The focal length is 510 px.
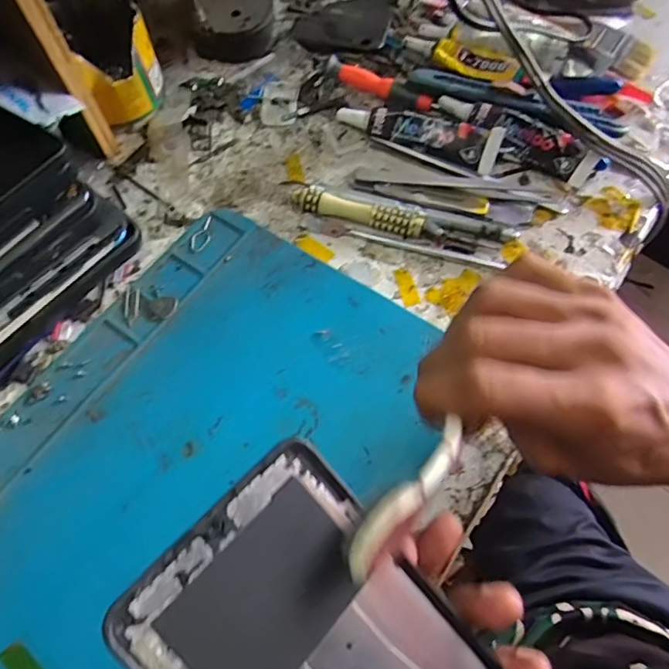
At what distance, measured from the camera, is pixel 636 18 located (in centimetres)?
41.0

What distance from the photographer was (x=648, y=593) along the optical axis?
0.49 m

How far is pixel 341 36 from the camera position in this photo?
38.9 cm

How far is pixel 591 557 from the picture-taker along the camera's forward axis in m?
0.52

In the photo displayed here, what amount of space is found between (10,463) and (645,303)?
1437 mm

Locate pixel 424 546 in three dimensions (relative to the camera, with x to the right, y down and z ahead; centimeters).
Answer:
(3.1, 7.2, 17.4)

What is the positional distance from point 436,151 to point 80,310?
0.24 metres

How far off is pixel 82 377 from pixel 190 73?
243 mm

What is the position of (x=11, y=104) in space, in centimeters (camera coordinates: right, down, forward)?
(-17.9, -12.8, 28.2)

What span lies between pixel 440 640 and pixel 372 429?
4.41 inches

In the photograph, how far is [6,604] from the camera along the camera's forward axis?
232 millimetres

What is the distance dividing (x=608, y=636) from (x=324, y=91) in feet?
1.58

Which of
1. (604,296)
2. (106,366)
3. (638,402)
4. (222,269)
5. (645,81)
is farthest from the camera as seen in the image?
(645,81)

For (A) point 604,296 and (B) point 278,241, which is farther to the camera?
(B) point 278,241

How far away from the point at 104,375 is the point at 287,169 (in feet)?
0.57

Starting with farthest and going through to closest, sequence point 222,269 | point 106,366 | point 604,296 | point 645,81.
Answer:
point 645,81 → point 222,269 → point 106,366 → point 604,296

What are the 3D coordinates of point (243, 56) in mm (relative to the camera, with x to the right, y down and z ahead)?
(-69, -212, 388)

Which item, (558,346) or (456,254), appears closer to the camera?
(558,346)

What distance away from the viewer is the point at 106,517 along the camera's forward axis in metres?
0.25

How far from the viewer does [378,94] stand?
1.194 feet

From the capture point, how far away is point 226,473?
0.25 metres

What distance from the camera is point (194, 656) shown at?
136mm
